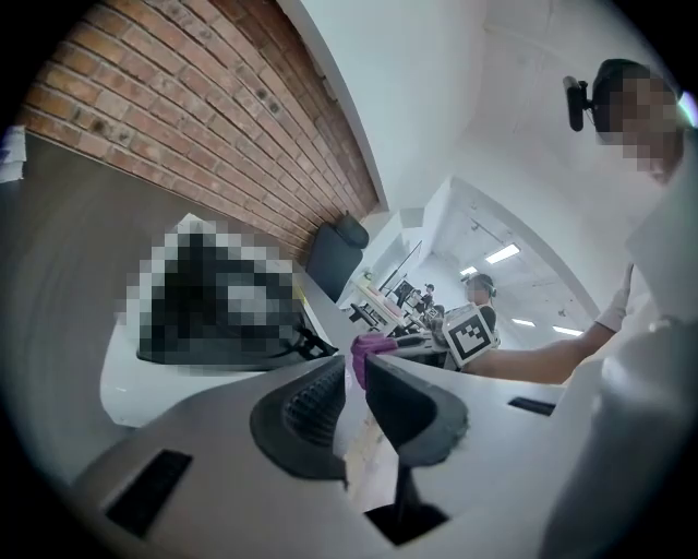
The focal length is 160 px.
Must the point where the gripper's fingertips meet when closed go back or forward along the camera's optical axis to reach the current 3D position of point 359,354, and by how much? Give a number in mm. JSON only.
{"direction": "forward", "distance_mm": 173}

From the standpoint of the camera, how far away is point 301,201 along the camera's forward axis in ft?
2.697

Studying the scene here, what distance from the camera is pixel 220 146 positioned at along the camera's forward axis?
385 mm

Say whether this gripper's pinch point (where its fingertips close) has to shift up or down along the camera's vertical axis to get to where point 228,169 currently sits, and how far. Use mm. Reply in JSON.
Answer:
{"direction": "up", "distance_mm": 442}

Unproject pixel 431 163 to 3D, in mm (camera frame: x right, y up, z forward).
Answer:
(725, 1017, 1237)

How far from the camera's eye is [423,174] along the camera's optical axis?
1.286 m

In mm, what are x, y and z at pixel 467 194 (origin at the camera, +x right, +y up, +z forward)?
(1158, 806, 1350)

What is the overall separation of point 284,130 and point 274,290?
66.0cm

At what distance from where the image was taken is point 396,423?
6.8cm

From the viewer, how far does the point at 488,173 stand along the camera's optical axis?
45.19 inches

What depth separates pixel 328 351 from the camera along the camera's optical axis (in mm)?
208

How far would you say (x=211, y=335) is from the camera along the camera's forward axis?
0.387 feet

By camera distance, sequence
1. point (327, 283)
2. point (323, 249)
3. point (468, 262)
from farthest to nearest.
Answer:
point (468, 262), point (327, 283), point (323, 249)

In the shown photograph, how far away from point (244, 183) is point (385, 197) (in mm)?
938

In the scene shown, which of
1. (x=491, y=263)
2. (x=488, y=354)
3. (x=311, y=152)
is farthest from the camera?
(x=491, y=263)

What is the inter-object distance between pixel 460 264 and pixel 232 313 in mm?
5377

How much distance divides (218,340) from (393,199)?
4.531 feet

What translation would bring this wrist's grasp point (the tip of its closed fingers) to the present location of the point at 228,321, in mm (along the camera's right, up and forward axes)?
(-136, 6, 36)

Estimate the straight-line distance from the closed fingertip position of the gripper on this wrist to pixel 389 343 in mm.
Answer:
191

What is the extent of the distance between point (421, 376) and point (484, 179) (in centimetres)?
188.3

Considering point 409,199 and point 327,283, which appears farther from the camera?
point 409,199

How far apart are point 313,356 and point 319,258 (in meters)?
0.847

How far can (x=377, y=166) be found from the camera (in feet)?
2.767

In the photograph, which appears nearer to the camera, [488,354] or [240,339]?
[240,339]

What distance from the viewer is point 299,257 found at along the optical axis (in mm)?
1112

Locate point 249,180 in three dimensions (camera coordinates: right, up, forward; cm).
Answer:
(-41.0, 38.3, 55.0)

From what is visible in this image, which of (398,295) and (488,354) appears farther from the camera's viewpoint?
(398,295)
